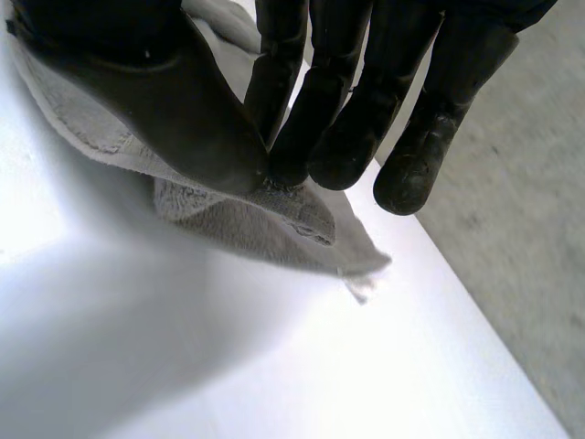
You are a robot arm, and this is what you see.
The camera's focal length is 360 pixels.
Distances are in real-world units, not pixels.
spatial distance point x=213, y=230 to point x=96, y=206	0.079m
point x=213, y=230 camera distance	0.260m
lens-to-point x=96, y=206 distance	0.210m
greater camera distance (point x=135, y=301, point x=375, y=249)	point x=375, y=249
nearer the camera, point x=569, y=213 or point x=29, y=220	point x=29, y=220
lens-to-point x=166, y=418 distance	0.168m
